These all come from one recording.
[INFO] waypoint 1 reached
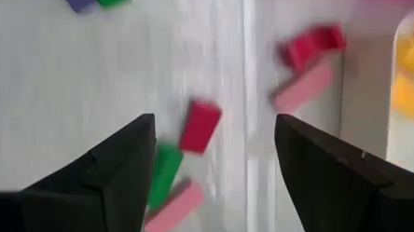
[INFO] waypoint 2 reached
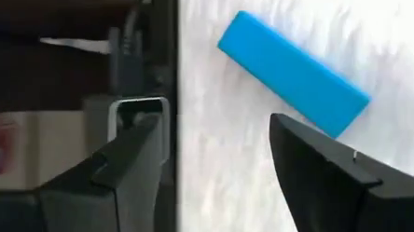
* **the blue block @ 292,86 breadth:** 25 millimeters
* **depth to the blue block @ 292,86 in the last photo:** 146 millimeters
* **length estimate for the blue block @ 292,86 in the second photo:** 75 millimeters
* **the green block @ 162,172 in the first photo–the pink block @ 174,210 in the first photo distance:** 47 millimeters
